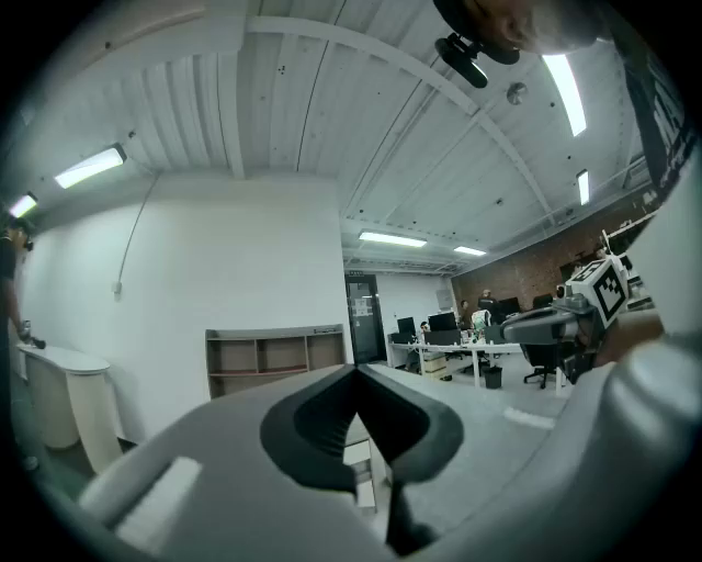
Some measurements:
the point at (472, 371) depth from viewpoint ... 9 ft
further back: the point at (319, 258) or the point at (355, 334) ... the point at (355, 334)
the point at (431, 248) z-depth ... 12 ft
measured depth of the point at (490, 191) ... 6 ft
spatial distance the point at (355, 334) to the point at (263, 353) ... 9 ft
